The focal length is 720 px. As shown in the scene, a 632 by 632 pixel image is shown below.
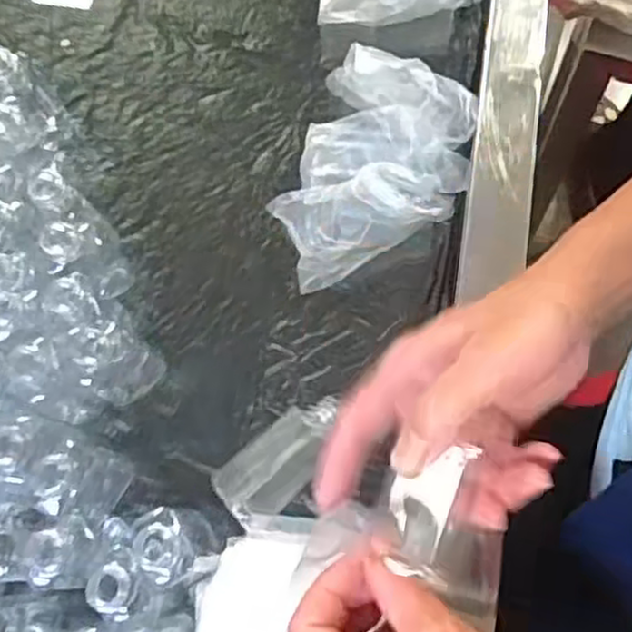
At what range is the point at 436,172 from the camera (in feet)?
1.421

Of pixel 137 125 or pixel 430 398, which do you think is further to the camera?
pixel 137 125

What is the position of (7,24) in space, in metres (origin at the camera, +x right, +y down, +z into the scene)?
(-0.225, -0.213, 0.533)

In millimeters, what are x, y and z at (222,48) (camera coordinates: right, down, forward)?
(-68, -194, 516)

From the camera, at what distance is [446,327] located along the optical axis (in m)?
0.300

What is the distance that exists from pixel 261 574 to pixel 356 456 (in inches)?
4.49

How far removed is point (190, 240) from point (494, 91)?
0.714 feet

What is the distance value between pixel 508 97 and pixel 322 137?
0.120 meters

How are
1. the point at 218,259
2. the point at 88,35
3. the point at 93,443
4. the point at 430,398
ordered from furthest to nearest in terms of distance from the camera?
1. the point at 88,35
2. the point at 218,259
3. the point at 93,443
4. the point at 430,398

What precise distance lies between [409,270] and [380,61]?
0.139 metres

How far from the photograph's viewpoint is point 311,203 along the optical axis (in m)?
0.439

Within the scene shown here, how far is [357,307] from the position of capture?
0.454 metres

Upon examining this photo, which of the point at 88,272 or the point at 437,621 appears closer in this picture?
the point at 437,621

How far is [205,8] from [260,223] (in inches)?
7.11

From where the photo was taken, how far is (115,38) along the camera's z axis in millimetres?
527

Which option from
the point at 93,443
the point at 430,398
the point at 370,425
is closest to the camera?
the point at 430,398

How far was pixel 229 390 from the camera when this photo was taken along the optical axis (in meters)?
0.449

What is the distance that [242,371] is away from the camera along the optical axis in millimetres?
452

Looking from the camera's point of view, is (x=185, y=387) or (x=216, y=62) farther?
(x=216, y=62)

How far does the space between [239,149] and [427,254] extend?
0.151 meters

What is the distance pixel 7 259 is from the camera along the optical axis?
405mm

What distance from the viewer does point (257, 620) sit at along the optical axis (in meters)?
0.393

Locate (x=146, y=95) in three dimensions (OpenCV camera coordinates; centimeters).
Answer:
(-11.9, -15.6, 51.0)
